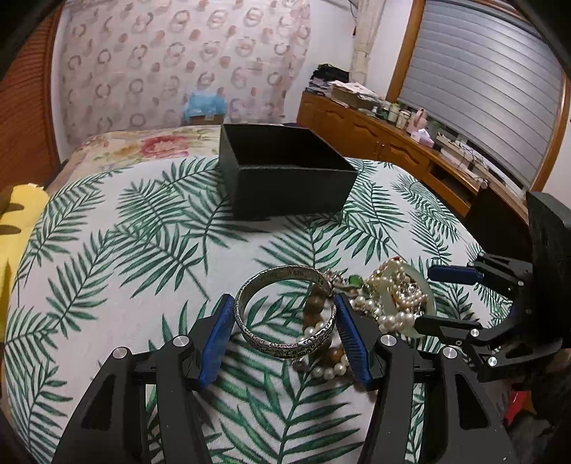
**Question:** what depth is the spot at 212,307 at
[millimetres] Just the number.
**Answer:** 142

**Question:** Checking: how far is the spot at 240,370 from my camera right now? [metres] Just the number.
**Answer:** 0.116

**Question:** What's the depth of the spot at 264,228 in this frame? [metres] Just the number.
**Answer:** 0.207

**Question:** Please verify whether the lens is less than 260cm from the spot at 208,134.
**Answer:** Yes

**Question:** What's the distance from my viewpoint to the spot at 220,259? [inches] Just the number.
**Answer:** 6.8

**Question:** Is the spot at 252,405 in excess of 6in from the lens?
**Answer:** No

